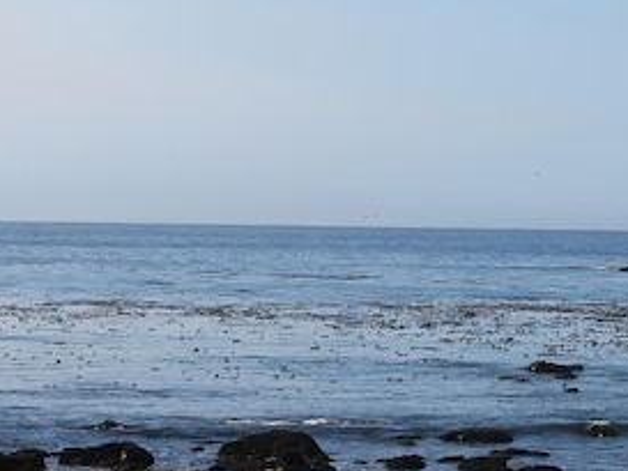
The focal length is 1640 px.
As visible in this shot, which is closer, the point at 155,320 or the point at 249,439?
the point at 249,439

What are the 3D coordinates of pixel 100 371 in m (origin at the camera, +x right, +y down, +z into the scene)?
(-6.74, 4.28, 51.55)

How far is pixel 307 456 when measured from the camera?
3348 centimetres

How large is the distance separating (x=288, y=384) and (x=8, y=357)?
1120 cm

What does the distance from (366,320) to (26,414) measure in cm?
3613

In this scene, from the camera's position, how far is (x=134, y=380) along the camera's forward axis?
49.2 metres

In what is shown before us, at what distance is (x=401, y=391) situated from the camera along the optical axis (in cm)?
4743

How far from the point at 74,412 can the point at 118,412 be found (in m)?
1.12

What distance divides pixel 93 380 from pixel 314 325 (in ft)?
79.1

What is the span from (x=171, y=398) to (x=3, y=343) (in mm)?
16660

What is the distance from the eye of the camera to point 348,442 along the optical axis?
37.5 meters

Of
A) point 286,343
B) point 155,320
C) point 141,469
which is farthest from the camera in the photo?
point 155,320

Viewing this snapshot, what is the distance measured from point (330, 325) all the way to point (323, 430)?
3373 centimetres

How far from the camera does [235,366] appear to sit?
5360 centimetres

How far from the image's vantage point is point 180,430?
38.7 meters

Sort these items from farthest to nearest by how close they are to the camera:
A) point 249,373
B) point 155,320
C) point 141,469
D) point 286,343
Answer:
point 155,320
point 286,343
point 249,373
point 141,469

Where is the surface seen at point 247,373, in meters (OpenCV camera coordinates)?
(-2.10, 4.35, 51.65)

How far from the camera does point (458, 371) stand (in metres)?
53.4

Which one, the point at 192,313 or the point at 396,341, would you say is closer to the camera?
the point at 396,341

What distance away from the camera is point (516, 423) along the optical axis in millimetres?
41103

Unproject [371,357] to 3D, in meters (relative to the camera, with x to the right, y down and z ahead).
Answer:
(2.00, 4.25, 57.35)

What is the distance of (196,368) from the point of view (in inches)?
2074

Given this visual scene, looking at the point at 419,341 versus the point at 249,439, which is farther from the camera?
the point at 419,341
